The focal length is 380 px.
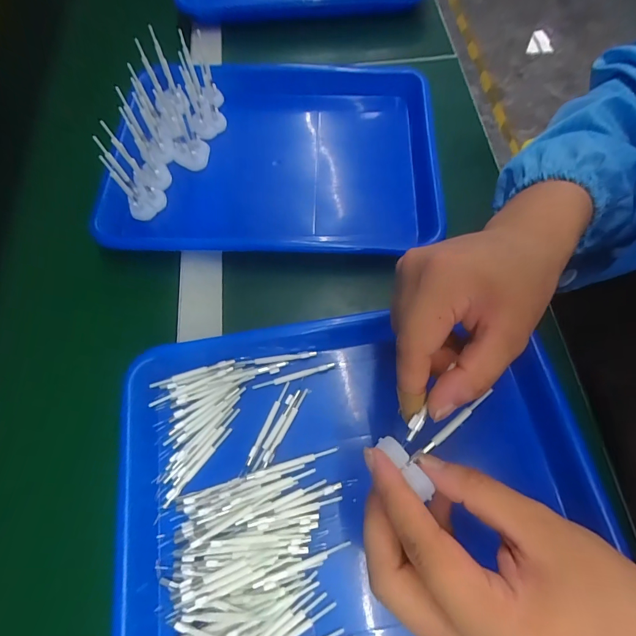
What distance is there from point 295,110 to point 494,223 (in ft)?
0.99

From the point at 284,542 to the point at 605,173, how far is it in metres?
0.33

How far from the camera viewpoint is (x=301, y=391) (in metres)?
0.31

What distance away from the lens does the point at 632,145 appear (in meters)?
0.27

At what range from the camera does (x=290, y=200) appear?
38.9cm

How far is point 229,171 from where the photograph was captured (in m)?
0.41

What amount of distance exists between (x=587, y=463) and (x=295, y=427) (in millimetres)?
213

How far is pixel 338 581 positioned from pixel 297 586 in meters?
0.03

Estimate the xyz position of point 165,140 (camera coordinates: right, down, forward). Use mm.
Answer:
(-159, -184, 394)

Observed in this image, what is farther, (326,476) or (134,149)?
(134,149)

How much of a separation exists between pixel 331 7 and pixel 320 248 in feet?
1.17

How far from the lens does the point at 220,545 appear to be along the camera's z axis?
0.858 feet

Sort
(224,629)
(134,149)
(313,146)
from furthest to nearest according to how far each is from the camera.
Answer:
(313,146) → (134,149) → (224,629)

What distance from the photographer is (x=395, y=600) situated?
179mm

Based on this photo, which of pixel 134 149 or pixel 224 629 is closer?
pixel 224 629

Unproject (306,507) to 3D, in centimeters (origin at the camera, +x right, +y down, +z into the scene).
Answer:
(-0.8, 13.8, 27.7)

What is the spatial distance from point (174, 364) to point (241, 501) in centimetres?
11.8

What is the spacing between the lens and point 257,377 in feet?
1.03

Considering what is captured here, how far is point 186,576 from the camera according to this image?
25.5cm

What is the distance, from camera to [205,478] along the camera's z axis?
286mm

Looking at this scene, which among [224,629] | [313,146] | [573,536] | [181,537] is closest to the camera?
[573,536]

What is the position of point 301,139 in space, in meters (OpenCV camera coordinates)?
(-0.019, -0.200, 0.424)

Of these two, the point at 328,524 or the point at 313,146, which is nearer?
the point at 328,524
